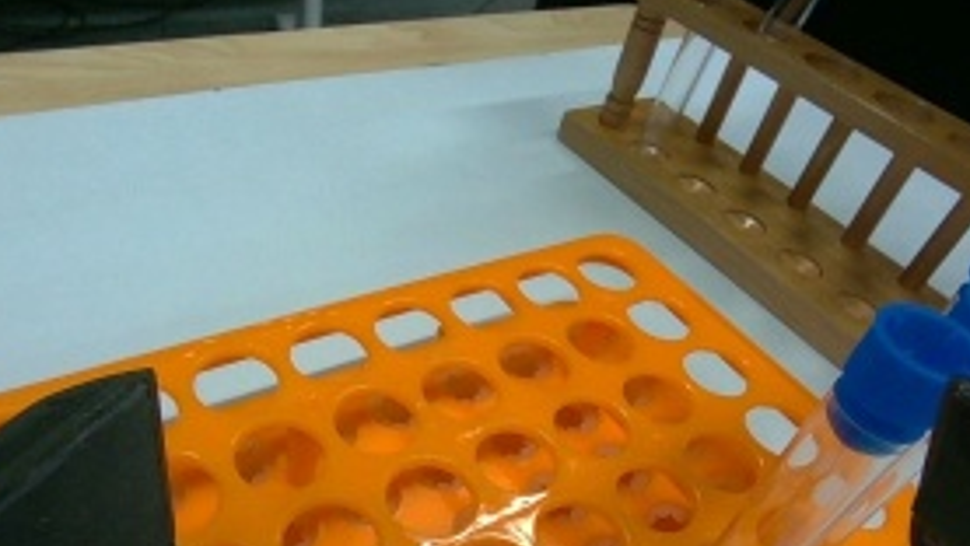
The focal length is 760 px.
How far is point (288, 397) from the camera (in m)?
0.167
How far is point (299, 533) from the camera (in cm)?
14.9
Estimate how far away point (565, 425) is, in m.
0.185
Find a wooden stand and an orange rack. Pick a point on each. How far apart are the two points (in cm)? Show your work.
Wooden stand: at (807, 264), depth ≈ 31.5 cm
Orange rack: at (470, 446), depth ≈ 16.7 cm
Difference in the image plane ≈ 15.3 cm
Depth difference = 31.5 - 16.7 = 14.8 cm
Straight-line distance = sqrt(difference in the image plane^2 + depth difference^2) = sqrt(15.3^2 + 14.8^2) = 21.3 cm
